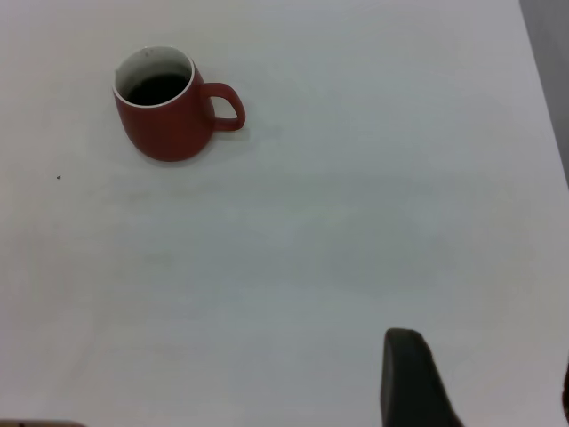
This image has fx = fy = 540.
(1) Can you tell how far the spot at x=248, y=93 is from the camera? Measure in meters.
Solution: Approximately 0.544 meters
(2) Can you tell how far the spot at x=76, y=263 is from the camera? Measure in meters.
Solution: Approximately 0.463 meters
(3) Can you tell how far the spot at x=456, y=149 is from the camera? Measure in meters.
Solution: Approximately 0.506 meters
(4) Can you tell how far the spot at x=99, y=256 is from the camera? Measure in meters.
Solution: Approximately 0.466 meters
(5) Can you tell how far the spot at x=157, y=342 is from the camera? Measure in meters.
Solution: Approximately 0.430 meters
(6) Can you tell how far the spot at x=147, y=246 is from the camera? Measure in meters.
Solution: Approximately 0.469 meters
